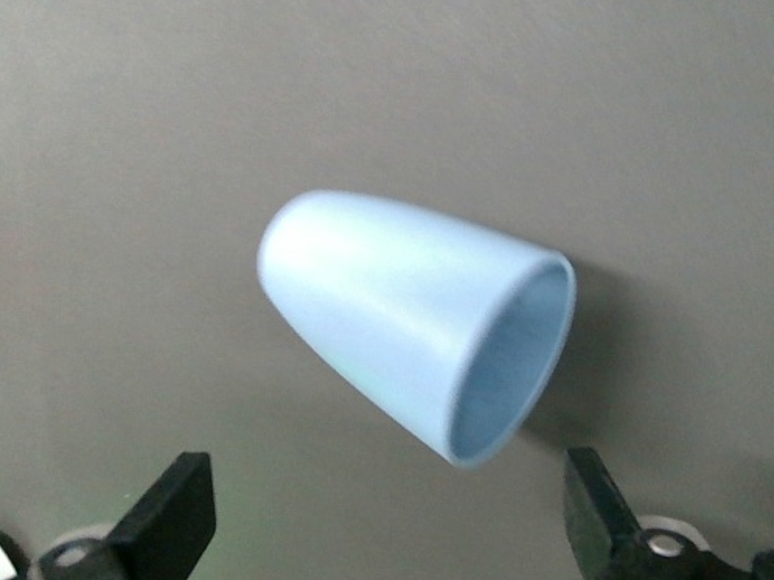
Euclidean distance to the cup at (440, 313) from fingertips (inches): 2.1
